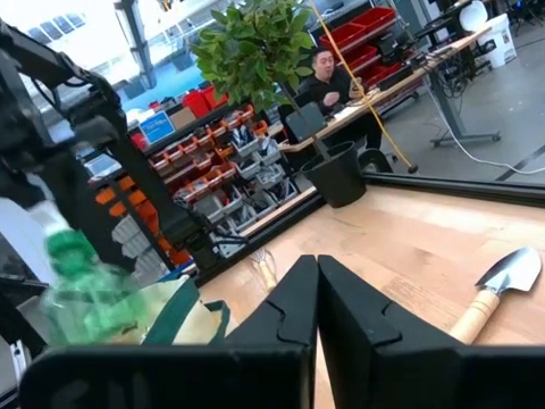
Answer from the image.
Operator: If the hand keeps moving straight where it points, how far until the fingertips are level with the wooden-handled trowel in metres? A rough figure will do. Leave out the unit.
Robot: 0.20
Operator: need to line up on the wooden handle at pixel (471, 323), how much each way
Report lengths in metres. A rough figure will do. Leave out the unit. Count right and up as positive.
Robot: 0.15, -0.14
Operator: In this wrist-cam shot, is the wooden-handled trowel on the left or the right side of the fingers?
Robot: right
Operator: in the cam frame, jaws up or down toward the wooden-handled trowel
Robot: down
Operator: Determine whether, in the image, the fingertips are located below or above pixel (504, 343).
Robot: above
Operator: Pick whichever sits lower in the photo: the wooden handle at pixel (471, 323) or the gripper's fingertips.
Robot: the wooden handle at pixel (471, 323)
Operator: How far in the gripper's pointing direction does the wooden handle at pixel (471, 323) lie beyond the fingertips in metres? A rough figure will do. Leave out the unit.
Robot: 0.15
